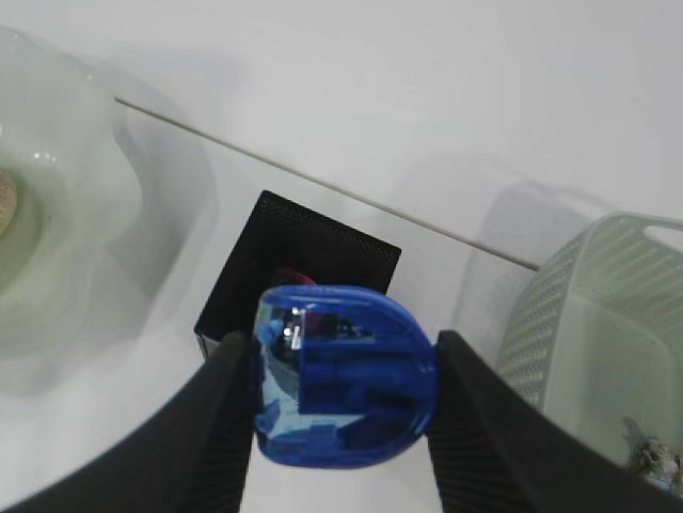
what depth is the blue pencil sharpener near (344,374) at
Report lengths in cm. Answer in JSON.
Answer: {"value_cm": 10.8}
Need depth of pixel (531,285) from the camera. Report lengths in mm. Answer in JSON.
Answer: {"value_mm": 333}
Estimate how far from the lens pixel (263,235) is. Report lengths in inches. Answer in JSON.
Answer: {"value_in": 9.5}
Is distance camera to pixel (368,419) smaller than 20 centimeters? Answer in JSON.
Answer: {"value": true}
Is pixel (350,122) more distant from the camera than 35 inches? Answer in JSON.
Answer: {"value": false}
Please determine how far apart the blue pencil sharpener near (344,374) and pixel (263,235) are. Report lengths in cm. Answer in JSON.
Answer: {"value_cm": 14.2}
